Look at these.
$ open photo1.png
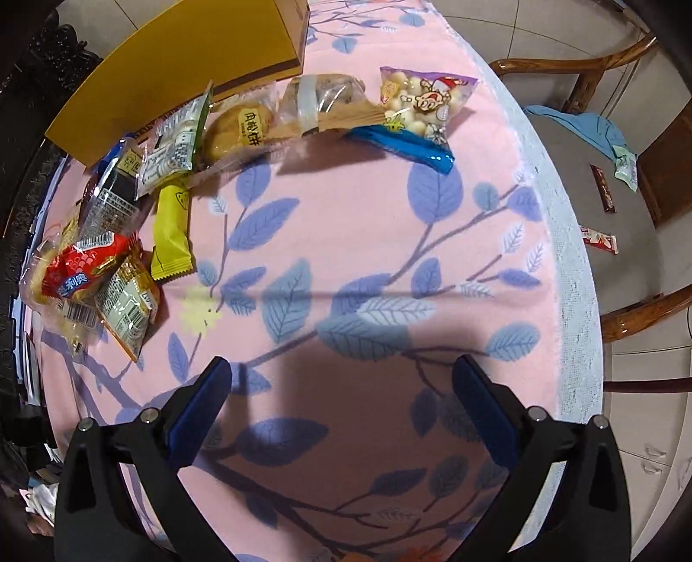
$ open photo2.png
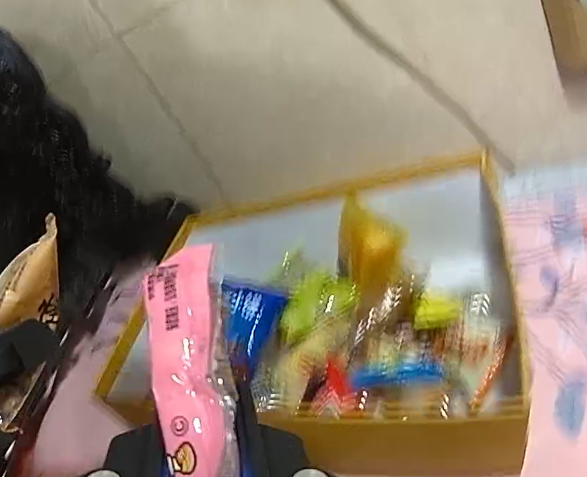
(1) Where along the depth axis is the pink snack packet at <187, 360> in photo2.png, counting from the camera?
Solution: Close to 0.093 m.
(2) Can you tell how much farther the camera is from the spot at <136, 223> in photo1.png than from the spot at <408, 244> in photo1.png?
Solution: My estimate is 0.039 m.
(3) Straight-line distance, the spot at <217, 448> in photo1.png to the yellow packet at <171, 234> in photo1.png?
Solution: About 0.135 m apart.
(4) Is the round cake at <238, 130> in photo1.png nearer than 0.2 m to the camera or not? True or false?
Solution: True.
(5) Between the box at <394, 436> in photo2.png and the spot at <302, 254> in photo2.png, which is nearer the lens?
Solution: That's the box at <394, 436> in photo2.png.
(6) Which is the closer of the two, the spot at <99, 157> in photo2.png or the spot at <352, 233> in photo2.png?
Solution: The spot at <352, 233> in photo2.png is nearer.
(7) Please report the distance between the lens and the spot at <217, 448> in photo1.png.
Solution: Approximately 0.122 m.
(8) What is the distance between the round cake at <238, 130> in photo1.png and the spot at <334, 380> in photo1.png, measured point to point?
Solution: 0.165 m
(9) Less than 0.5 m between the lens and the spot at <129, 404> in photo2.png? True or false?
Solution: True.
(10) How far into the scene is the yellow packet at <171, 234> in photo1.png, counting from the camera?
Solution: 0.141 m.
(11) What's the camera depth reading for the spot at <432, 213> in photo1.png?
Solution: Somewhere near 0.131 m.
